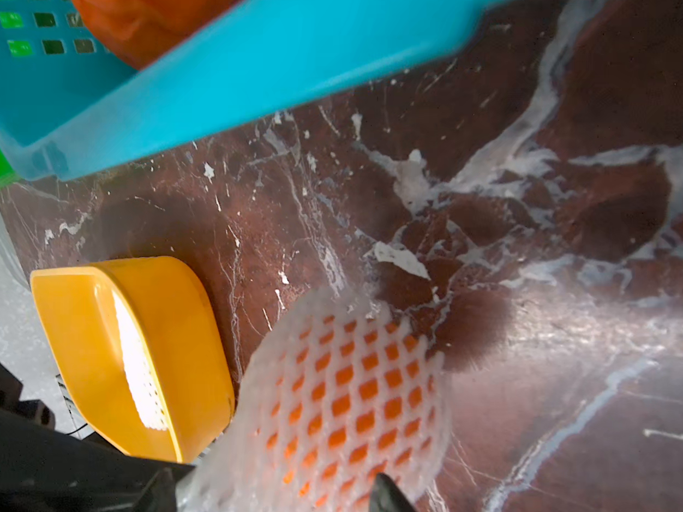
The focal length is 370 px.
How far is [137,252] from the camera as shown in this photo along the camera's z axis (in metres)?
0.308

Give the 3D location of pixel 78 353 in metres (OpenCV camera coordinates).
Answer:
(-0.290, 0.100, 0.353)

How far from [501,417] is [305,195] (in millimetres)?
131

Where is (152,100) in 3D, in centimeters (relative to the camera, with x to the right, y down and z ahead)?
(-4.3, -3.3, 7.9)

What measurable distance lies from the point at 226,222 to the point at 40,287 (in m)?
0.246

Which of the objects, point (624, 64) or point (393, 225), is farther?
point (393, 225)

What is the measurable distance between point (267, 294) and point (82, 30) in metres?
0.166

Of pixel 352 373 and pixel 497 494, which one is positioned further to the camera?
pixel 497 494

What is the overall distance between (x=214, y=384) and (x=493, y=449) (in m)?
0.176

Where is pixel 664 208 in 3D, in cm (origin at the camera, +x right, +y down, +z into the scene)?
(9.1, -1.2, 13.0)

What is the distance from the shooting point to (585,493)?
0.163m

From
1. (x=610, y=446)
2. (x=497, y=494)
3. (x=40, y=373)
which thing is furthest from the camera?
(x=40, y=373)

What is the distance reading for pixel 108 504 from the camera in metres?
0.091

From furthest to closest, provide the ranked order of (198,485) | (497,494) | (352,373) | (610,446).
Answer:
(497,494), (610,446), (352,373), (198,485)

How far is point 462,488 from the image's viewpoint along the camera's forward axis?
19.3cm

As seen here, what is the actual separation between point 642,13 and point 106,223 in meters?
0.374

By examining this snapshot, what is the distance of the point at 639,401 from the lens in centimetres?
14.6

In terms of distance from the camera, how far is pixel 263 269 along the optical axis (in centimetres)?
22.7

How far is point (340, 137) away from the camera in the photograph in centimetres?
17.5

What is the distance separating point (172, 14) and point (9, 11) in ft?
0.282

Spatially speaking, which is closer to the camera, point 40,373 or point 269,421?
point 269,421

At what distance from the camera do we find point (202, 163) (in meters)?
0.229

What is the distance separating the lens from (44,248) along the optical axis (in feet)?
1.486
